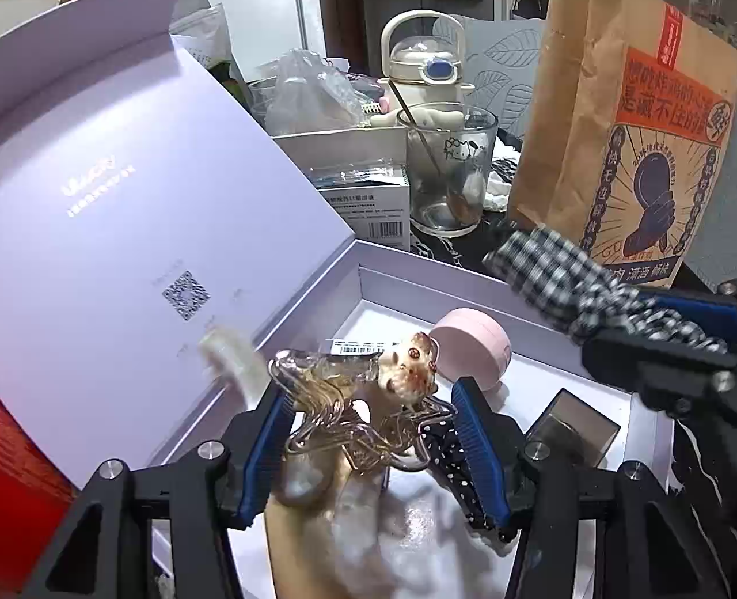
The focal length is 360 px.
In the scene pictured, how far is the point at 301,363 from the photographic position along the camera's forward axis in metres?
0.097

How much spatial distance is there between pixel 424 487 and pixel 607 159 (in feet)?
0.677

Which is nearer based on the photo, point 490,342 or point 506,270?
point 506,270

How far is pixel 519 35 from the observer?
48.7cm

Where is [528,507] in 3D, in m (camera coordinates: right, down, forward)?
(0.035, 0.046, 0.062)

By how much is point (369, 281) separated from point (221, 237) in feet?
0.367

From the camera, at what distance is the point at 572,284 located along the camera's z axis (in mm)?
96

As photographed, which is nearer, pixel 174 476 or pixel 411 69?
pixel 174 476

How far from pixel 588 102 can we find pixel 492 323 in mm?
136

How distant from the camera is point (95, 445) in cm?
11.5

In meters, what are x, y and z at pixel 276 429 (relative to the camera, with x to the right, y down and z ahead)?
(-0.025, 0.035, 0.089)

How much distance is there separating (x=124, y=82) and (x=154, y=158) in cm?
6.9

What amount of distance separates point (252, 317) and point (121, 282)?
0.072 meters

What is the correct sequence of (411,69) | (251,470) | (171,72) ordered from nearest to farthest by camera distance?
(251,470), (171,72), (411,69)

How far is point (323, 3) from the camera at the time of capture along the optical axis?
255.8 cm

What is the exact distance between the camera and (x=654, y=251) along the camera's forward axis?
0.203 metres

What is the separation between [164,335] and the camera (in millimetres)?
149

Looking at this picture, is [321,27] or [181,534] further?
[321,27]

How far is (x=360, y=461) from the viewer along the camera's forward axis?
0.311 ft

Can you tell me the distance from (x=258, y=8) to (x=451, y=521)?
0.915 m

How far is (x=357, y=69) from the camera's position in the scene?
309.1 cm

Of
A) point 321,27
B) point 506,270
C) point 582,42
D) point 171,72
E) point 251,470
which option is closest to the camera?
point 251,470

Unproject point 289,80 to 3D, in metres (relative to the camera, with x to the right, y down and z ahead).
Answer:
(-0.069, -0.189, 0.258)
